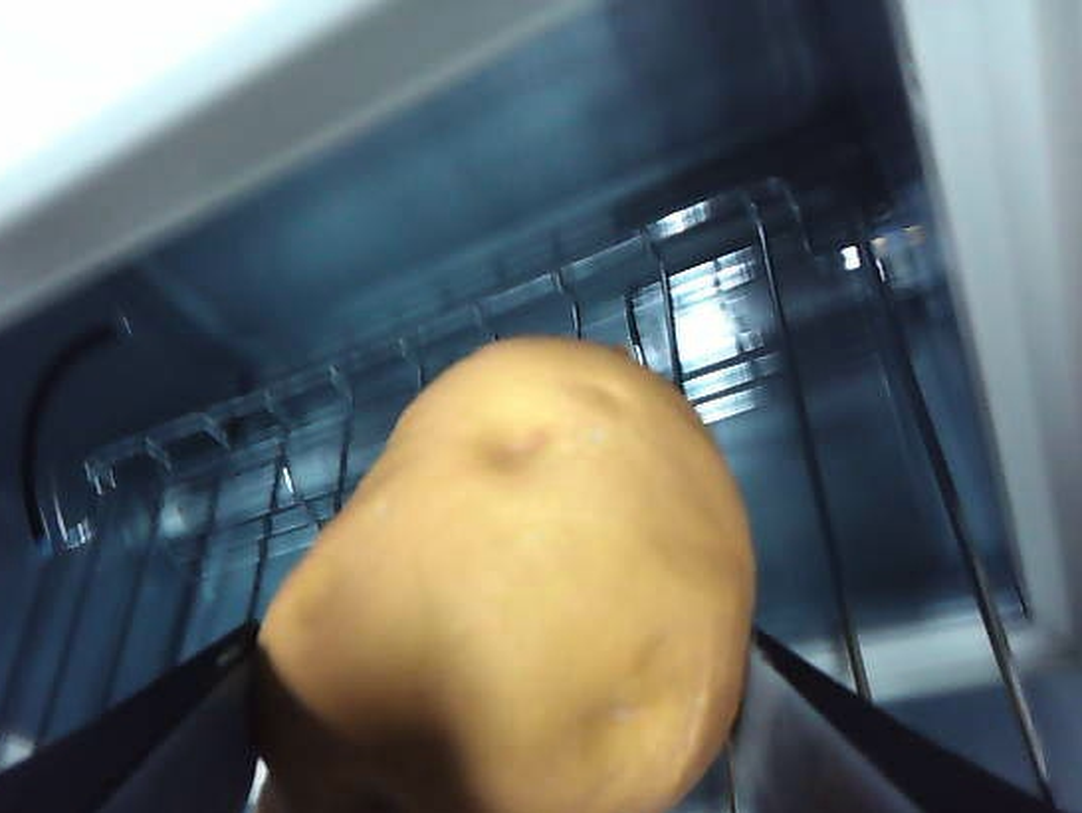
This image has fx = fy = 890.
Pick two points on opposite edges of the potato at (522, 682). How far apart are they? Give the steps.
Actual size ≈ 5.4 cm
Edge pixels: (319, 538), (683, 796)
Size in pixels = √((683 - 319)² + (796 - 538)²) = 446 px
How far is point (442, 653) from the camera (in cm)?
9.6
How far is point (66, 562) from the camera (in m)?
0.305
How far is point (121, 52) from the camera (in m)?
0.074
